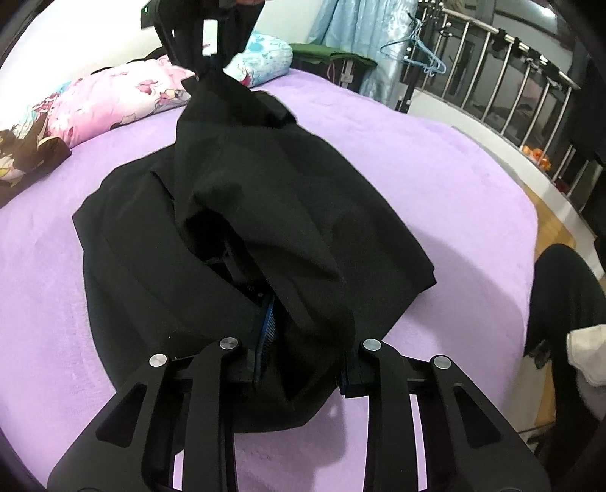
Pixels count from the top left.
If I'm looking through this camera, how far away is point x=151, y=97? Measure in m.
About 0.467 metres.
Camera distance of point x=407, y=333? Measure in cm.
It's 20.6 centimetres away.
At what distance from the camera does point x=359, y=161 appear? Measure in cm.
About 42.2 centimetres.
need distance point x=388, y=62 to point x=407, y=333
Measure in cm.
About 124.1 centimetres.
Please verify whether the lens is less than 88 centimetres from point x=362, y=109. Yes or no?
Yes
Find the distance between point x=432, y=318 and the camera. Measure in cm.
Looks like 21.9 centimetres.
